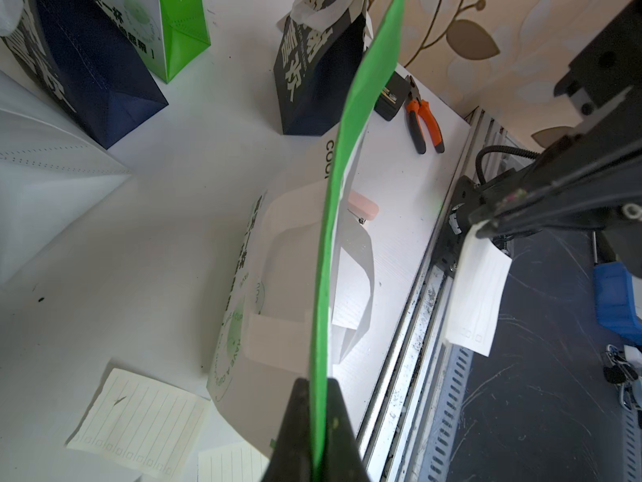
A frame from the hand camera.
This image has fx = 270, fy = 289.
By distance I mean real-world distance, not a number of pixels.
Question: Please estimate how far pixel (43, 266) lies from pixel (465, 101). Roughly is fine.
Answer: They're about 792 millimetres apart.

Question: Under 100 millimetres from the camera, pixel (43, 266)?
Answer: no

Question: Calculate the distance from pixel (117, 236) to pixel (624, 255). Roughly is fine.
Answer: About 416 millimetres, straight-line.

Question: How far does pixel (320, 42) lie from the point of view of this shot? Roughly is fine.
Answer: The depth is 310 millimetres.

